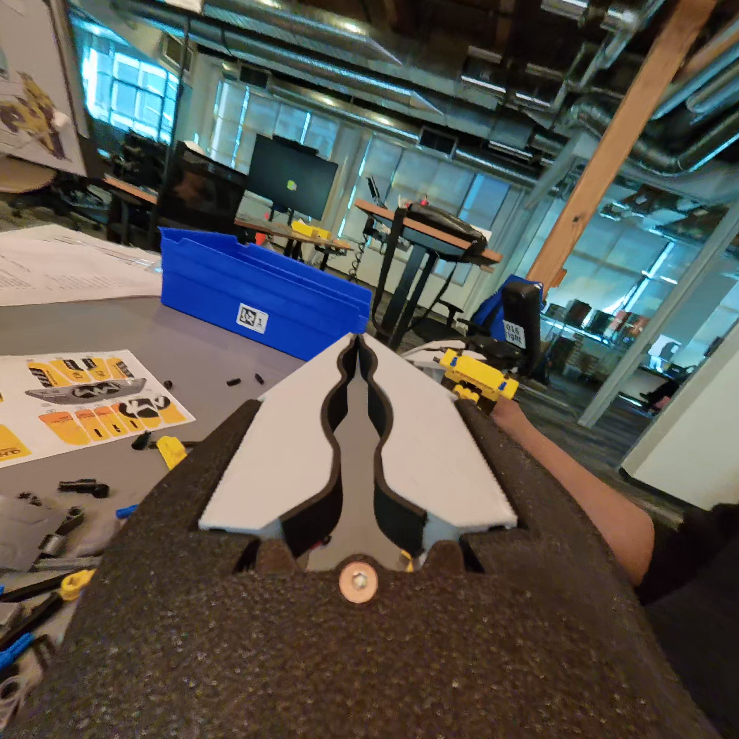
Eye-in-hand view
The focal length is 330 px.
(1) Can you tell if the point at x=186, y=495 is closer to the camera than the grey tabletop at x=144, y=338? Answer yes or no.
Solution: yes
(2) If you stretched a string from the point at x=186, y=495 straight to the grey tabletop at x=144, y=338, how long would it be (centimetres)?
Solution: 37.1
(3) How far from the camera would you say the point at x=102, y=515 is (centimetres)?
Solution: 17.8
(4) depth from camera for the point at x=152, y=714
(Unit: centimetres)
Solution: 3.9
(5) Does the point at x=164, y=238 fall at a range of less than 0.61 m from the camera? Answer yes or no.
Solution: yes
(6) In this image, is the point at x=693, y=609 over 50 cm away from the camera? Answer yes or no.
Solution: no
